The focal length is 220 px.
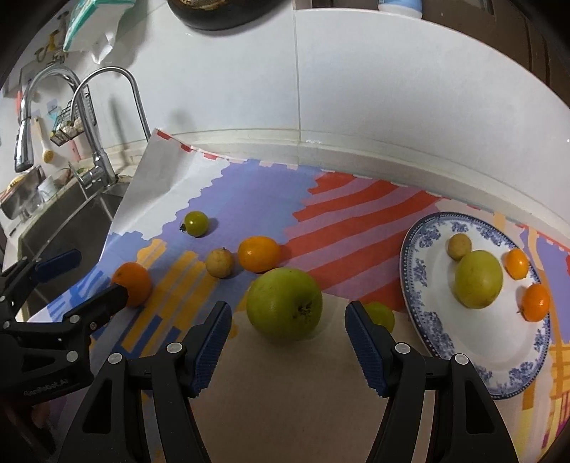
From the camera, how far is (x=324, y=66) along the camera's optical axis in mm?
204

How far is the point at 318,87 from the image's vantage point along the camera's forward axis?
0.749 feet

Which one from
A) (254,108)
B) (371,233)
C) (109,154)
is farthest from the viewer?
(109,154)

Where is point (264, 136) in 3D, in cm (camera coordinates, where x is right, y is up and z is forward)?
(-3.6, 16.6, 30.8)

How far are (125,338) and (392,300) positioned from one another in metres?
0.233

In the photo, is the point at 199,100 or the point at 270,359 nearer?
the point at 270,359

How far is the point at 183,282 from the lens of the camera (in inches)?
7.27

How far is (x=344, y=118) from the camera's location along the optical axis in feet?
0.812

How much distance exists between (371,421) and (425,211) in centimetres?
23.5

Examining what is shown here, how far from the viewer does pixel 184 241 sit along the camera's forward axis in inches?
8.81

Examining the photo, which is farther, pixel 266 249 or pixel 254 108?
pixel 254 108

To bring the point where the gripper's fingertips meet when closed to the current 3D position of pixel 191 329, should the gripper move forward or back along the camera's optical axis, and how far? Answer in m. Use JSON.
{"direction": "back", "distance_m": 0.042}

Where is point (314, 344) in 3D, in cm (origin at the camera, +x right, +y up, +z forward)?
(1.8, -6.9, 14.2)

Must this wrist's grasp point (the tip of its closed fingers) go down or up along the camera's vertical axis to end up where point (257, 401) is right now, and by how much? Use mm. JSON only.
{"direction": "down", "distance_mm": 64}

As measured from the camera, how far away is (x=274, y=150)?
1.007 ft

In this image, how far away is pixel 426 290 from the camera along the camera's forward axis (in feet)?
0.506

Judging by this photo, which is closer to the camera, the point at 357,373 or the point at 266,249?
the point at 357,373

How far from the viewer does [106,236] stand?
0.950 feet

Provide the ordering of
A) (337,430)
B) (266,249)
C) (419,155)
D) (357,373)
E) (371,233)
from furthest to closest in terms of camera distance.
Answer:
(419,155) → (371,233) → (266,249) → (357,373) → (337,430)

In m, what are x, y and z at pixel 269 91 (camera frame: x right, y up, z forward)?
(-0.026, 0.216, 0.253)

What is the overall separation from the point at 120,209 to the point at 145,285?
0.648 ft

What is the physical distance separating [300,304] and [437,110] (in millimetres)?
273

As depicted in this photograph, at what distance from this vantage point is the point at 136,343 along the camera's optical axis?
0.458ft

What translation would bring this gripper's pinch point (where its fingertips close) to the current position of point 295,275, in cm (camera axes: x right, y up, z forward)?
(0.4, 1.8, 0.6)

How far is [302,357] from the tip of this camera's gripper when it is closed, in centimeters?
4.2

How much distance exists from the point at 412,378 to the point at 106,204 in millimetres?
560

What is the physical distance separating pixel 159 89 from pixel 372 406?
0.540 metres
